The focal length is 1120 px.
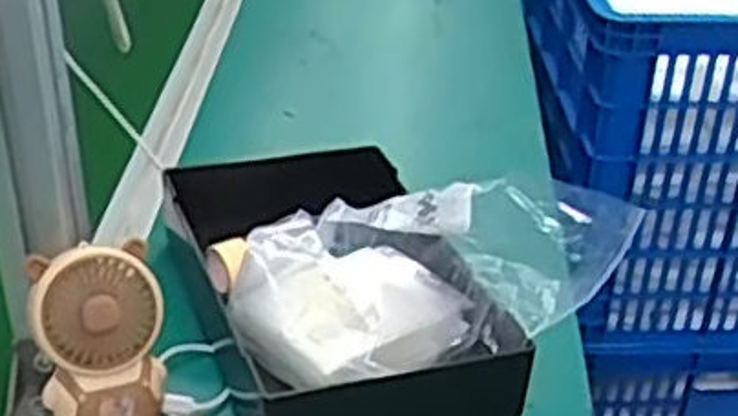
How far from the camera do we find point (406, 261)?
2.320 ft

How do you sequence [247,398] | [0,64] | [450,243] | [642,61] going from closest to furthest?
[0,64], [247,398], [450,243], [642,61]

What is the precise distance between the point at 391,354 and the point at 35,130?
236mm

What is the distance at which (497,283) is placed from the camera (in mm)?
680

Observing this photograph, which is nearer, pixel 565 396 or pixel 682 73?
pixel 565 396

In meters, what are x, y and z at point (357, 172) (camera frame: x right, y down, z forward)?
(-0.008, -0.025, 0.791)

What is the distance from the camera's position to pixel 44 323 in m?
0.583

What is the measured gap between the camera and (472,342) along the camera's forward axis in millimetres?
669

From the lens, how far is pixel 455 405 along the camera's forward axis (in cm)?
62.1

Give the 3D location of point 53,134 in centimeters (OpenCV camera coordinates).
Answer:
(-16.4, -3.8, 58.8)

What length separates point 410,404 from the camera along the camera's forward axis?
60.7cm

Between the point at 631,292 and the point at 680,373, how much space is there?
12.7 centimetres

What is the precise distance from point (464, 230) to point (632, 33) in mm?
449

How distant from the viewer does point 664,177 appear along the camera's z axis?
1.151 metres

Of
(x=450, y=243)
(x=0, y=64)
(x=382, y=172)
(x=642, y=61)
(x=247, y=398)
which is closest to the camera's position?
(x=0, y=64)

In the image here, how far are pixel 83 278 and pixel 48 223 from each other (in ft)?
0.126

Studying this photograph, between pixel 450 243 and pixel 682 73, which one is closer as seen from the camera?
pixel 450 243

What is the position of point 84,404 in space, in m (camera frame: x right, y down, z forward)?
(-0.151, 0.104, 0.592)

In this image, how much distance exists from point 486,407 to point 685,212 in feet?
2.016

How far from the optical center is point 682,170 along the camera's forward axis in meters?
1.146

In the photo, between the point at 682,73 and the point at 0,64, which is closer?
the point at 0,64

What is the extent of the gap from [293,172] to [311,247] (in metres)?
0.153

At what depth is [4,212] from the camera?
1.969 feet
